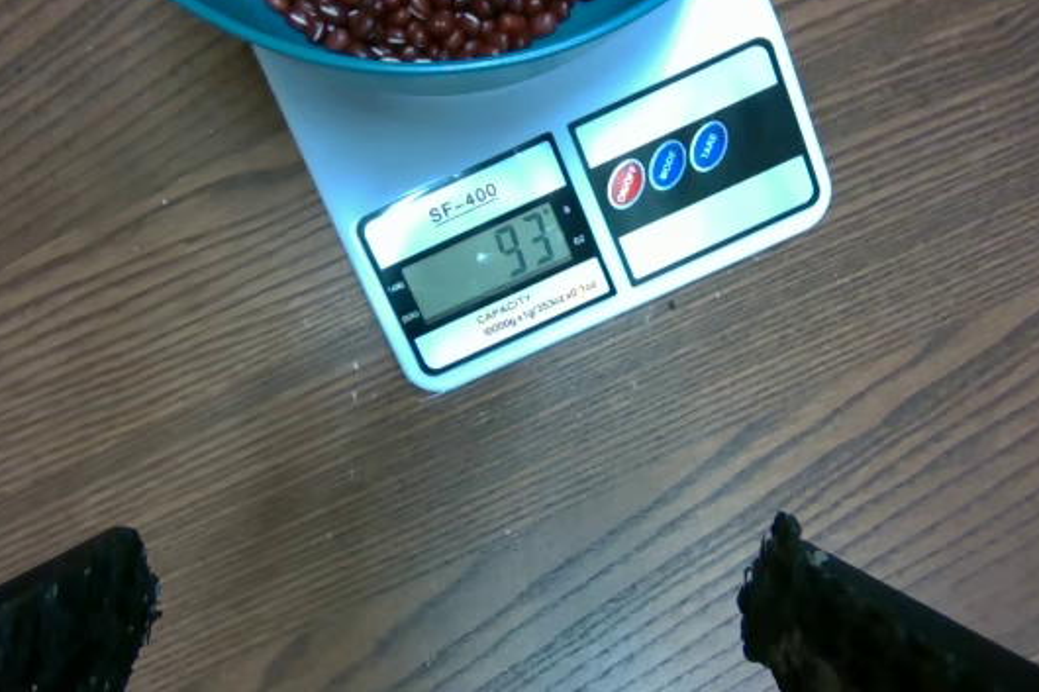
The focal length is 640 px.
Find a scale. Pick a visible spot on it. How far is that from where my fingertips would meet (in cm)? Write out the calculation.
Where the fingertips would meet: pixel (456, 565), depth ≈ 9.5 cm
Scale: pixel (536, 200), depth ≈ 20.2 cm
Forward = object depth − fingertip depth = 20.2 − 9.5 = 10.7 cm
Right of the fingertips ≈ 2.4 cm
Down from the fingertips ≈ -7.8 cm
Distance = √(forward² + right² + down²) = √(10.7² + 2.4² + (-7.8)²) = 13.5 cm
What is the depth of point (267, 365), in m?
0.224
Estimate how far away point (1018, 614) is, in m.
0.229
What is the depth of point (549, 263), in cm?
20.5
